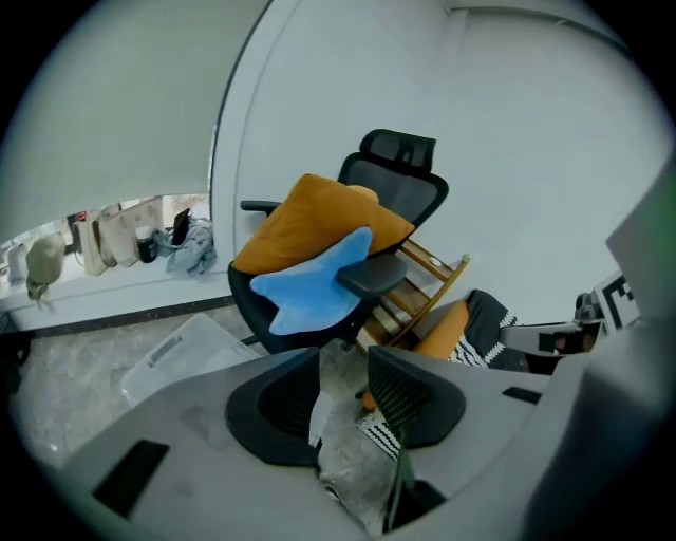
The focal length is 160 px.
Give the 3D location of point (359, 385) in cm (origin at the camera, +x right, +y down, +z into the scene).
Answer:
(10.5, 61.2, 73.5)

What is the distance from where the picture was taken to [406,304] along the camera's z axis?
0.703 metres

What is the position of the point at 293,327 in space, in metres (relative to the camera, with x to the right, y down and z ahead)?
(-0.118, 0.146, 0.382)

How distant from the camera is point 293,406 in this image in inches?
2.63

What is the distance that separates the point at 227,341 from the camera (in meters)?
0.496

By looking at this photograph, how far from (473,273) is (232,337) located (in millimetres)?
1160

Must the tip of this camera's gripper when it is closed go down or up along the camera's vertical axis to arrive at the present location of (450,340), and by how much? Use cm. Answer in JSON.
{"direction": "down", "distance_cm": 19.7}

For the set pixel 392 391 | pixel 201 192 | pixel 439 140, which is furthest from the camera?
pixel 439 140

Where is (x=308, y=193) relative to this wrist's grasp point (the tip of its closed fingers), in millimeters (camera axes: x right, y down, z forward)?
(-50, -156, 93)

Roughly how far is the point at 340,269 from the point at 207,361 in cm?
75.0

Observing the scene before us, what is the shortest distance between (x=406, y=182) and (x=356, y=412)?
1054 millimetres

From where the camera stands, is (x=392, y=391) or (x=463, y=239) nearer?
(x=392, y=391)

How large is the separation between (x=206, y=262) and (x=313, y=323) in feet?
1.989

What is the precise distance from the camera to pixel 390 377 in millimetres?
70

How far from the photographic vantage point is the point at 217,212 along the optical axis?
21.90 inches

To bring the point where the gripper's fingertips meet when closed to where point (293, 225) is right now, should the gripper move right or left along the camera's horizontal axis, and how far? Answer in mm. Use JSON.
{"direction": "left", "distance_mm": 85}

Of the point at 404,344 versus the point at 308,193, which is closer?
the point at 308,193

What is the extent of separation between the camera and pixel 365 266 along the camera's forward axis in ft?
0.991

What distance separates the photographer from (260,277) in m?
0.253

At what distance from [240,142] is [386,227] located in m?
0.620

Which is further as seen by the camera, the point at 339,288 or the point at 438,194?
the point at 438,194

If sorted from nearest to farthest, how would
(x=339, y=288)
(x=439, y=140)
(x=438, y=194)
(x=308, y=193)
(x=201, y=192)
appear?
(x=308, y=193) → (x=339, y=288) → (x=438, y=194) → (x=201, y=192) → (x=439, y=140)

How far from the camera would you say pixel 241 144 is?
0.455 m

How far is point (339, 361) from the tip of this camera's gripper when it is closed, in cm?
83.6

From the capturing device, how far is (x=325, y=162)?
679mm

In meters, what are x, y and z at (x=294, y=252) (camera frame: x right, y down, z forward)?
(-0.093, -0.036, 0.319)

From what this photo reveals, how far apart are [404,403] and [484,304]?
931mm
